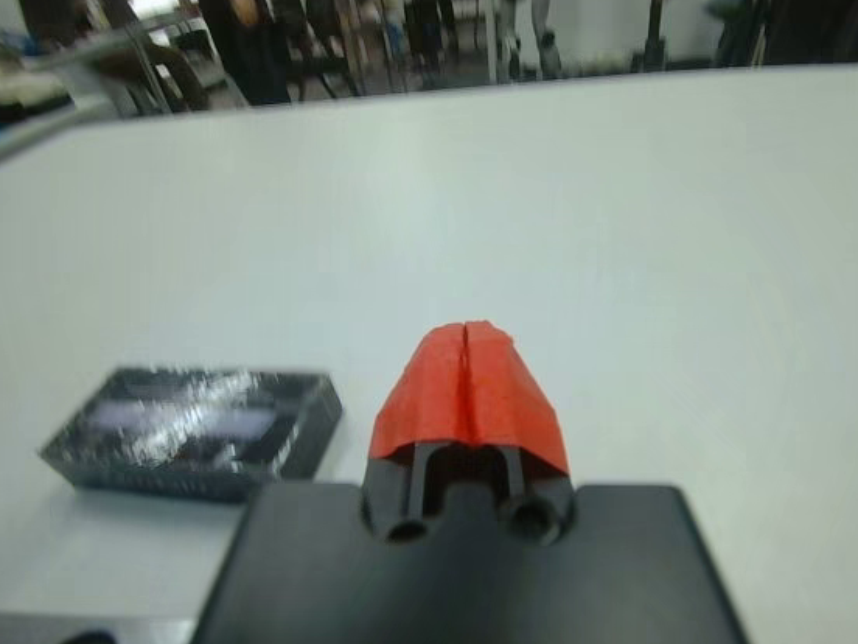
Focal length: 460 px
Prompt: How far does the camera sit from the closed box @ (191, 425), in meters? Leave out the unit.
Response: 0.186

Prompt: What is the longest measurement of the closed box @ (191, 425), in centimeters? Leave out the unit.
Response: 11.3

